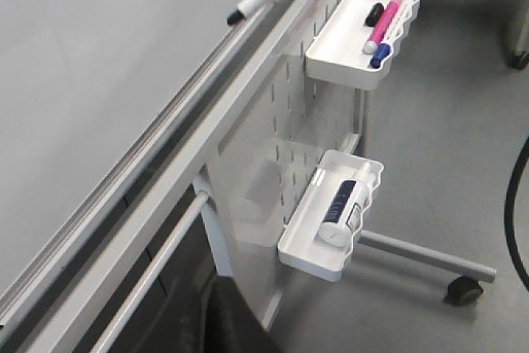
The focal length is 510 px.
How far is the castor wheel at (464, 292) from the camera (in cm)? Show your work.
Real size: about 6.3 cm
Opposite edges: (460, 305), (469, 277)
Apparent size = sqrt((469 - 460)^2 + (305 - 277)^2) = 29 px
Distance = focal length * real size / apparent size = 510 * 6.3 / 29 = 110.8 cm
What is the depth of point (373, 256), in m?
1.160
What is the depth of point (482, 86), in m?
1.483
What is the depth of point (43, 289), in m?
0.258
